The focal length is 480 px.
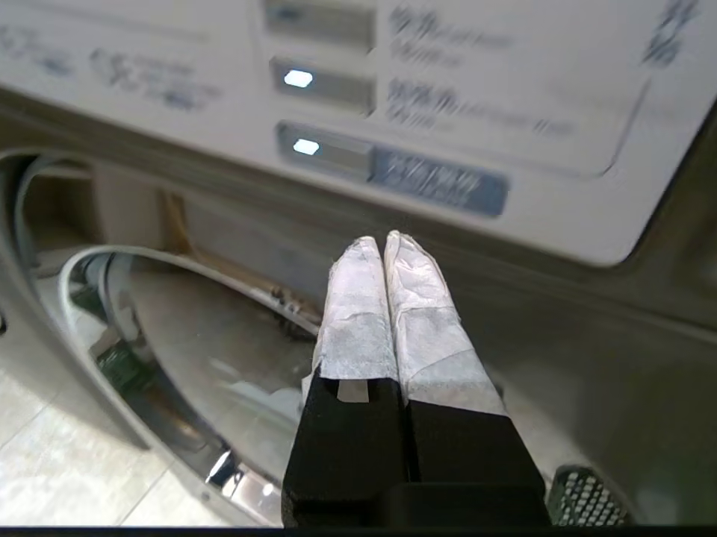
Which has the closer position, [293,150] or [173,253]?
[293,150]

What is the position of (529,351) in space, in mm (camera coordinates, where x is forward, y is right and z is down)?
(163, 57, 28)

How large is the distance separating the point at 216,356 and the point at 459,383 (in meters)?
0.32

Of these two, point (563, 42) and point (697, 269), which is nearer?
point (563, 42)

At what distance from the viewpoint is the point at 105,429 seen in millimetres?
993

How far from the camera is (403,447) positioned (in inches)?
2.85

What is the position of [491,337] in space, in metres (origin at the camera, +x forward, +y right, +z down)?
(0.166, 0.045, 0.023)

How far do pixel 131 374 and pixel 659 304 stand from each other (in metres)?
0.51

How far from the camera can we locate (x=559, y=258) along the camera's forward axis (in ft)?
0.42

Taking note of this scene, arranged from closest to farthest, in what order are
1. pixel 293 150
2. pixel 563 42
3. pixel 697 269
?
pixel 563 42
pixel 697 269
pixel 293 150

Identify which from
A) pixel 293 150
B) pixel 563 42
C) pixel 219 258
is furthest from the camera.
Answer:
pixel 219 258

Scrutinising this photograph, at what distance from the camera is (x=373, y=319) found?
0.10 m

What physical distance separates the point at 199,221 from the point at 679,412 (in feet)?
0.61

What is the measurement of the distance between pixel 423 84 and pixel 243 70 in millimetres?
51

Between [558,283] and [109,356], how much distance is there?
1.569ft

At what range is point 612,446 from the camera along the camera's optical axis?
0.18 m

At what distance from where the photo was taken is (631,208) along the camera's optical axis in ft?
0.36

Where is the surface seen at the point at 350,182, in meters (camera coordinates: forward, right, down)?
(0.142, -0.002, -0.025)

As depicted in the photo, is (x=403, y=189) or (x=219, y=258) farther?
(x=219, y=258)

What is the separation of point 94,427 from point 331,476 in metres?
1.18

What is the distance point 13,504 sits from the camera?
93.1 cm

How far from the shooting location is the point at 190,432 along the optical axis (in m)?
0.57

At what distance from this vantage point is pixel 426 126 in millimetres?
117
